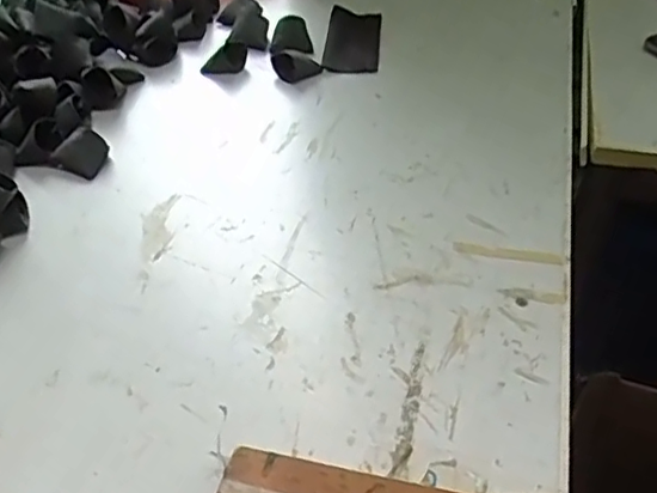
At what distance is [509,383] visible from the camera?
0.440 metres

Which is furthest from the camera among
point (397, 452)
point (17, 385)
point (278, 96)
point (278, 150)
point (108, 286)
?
point (278, 96)

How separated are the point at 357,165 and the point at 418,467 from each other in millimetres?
275

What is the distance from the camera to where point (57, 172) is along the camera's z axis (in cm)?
60.5

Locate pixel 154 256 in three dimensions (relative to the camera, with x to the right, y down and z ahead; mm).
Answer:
(-128, 8, 530)

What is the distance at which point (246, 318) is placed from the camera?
482 millimetres

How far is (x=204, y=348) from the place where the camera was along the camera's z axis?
0.465m

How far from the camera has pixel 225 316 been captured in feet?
1.586

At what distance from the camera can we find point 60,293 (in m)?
0.508

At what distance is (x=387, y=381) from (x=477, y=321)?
0.077 metres

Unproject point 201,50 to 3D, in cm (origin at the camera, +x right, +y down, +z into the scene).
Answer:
(-13.6, -20.8, 77.4)

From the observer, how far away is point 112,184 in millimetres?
602

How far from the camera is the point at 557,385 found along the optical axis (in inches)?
17.20

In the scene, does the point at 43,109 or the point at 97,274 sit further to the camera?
the point at 43,109

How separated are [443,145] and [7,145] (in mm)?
371

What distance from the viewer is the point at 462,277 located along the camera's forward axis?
0.504m

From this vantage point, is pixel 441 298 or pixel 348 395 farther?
pixel 441 298

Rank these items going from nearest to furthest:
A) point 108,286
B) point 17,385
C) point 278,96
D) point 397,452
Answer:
point 397,452 < point 17,385 < point 108,286 < point 278,96

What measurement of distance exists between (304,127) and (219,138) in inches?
3.04

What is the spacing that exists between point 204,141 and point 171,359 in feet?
0.824

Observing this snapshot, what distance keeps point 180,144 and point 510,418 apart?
378mm

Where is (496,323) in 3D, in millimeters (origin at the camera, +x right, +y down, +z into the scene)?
(110, 51, 473)

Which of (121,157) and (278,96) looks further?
(278,96)
